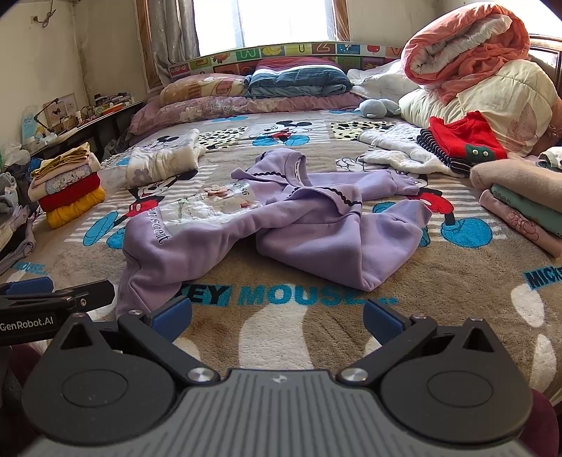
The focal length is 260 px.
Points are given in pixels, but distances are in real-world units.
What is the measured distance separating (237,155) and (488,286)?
0.684 meters

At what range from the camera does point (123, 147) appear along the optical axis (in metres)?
1.562

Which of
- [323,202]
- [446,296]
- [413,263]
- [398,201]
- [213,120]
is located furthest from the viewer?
[213,120]

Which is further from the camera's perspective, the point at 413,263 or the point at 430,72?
the point at 430,72

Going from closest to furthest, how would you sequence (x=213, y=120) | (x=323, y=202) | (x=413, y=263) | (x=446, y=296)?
(x=446, y=296), (x=413, y=263), (x=323, y=202), (x=213, y=120)

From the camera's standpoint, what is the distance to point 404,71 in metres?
0.729

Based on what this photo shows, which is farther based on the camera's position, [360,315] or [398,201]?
[398,201]

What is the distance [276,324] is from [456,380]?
0.243 m

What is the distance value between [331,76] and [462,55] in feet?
2.530

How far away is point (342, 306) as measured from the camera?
0.285m

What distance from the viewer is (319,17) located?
4.478 ft

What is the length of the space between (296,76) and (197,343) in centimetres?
140.5

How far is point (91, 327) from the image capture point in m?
0.066

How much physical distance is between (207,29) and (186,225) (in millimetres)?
1910

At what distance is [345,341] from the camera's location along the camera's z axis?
251mm

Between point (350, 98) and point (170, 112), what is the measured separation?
3.409 ft

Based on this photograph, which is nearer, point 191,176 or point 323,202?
point 323,202

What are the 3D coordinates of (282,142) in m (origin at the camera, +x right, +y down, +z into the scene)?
(0.014, -0.301, 0.795)

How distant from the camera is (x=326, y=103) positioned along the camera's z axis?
4.050 feet

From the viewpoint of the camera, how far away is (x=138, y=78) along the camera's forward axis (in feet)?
5.372

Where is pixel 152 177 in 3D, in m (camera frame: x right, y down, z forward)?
(-0.339, -0.163, 0.636)

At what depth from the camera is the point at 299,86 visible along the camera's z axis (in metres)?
1.245

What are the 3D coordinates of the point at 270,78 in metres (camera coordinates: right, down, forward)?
(-0.045, -0.869, 1.242)
